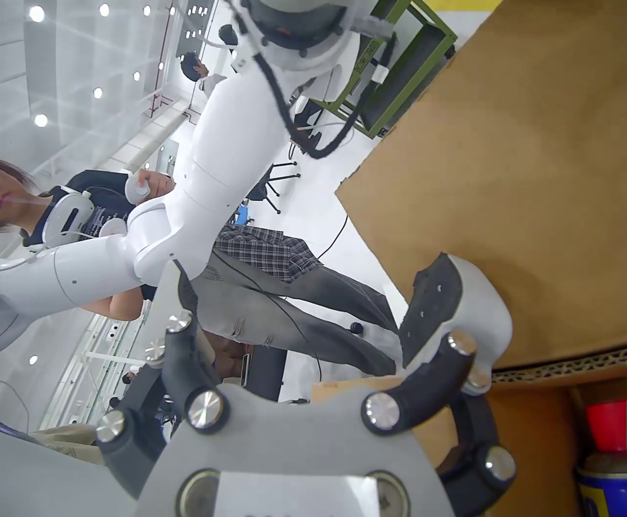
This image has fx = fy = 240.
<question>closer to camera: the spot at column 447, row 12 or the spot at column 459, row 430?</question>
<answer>the spot at column 459, row 430</answer>
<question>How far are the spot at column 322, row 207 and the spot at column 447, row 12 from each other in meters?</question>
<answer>1.64 m</answer>
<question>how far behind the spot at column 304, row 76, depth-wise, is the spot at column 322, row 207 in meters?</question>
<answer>2.01 m</answer>
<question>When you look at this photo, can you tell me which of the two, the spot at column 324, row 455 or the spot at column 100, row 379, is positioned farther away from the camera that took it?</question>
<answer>the spot at column 100, row 379</answer>
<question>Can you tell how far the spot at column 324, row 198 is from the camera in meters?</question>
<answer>2.21 m</answer>
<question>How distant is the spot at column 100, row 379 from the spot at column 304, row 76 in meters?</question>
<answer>4.27 m</answer>
